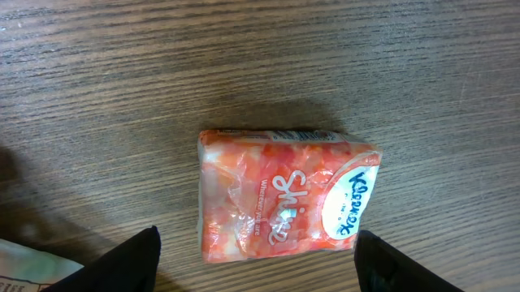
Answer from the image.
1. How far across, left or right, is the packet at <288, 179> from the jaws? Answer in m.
right 0.012 m
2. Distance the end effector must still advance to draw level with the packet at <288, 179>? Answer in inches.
around 0.6 in
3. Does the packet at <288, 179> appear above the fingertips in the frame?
yes
